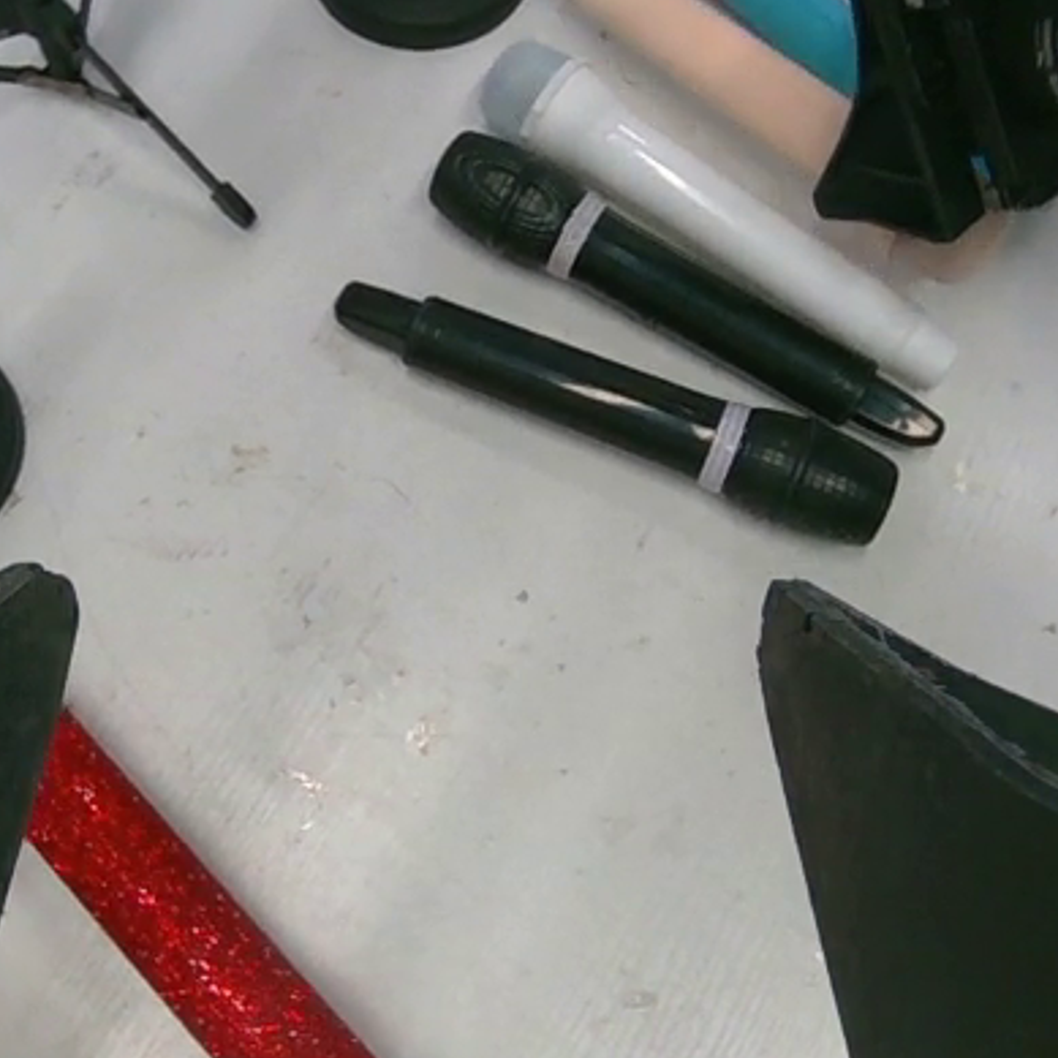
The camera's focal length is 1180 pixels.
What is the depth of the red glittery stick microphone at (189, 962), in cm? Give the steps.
Actual size ≈ 3.7 cm
Endpoints: (158, 992), (243, 912)
Size in pixels = √((243 − 158)² + (992 − 912)²) = 117 px
Depth = focal length × actual size ÷ size in pixels = 1180 × 3.7 ÷ 117 = 37.3 cm
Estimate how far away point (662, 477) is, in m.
0.491
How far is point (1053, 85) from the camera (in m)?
0.366
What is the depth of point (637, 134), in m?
0.504
